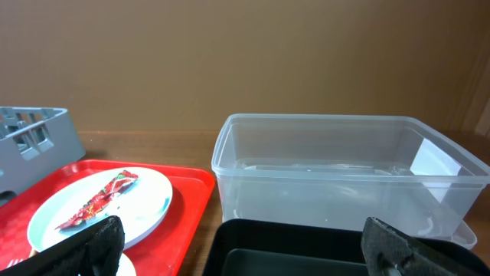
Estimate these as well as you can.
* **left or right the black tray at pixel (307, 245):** right
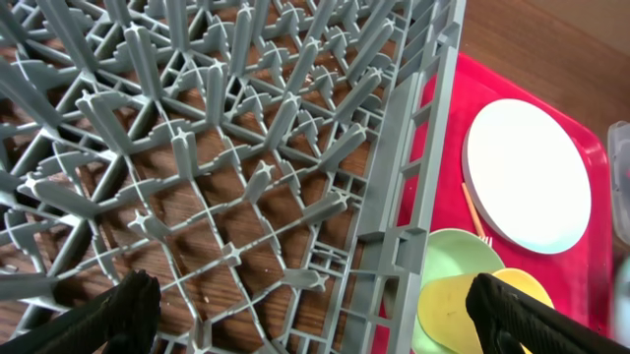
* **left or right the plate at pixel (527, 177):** right
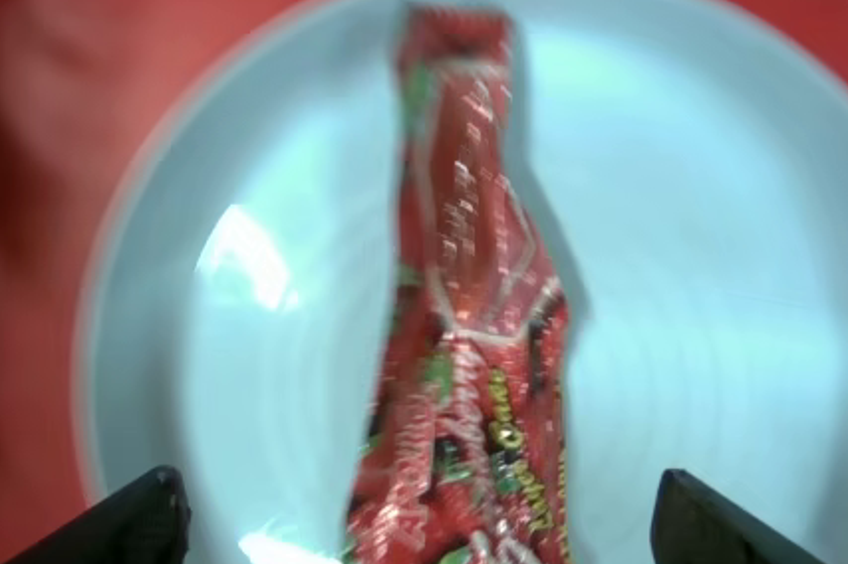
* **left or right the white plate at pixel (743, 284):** right
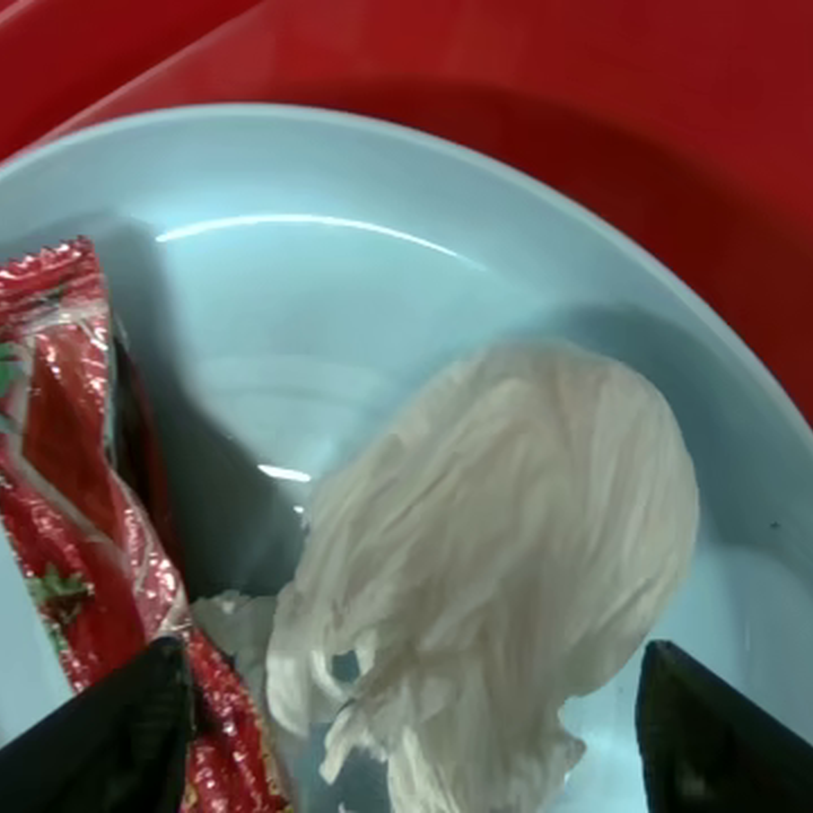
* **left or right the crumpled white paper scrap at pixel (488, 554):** right
